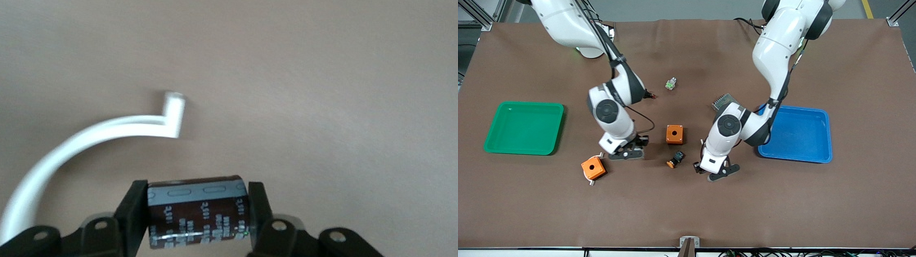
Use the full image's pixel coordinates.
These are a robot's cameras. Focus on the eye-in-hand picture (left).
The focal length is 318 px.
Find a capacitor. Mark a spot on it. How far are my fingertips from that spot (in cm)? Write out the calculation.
Where the fingertips would meet: pixel (197, 209), depth ≈ 16.4 cm
Capacitor: pixel (199, 211), depth ≈ 14.1 cm
Forward = object depth - fingertip depth = 14.1 - 16.4 = -2.3 cm
Right of the fingertips ≈ 0.2 cm
Down from the fingertips ≈ -0.8 cm
Total distance = √(forward² + right² + down²) = √((-2.3)² + 0.2² + (-0.8)²) = 2.4 cm
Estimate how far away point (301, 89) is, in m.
0.238
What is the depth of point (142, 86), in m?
0.215
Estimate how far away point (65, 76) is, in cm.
20.6
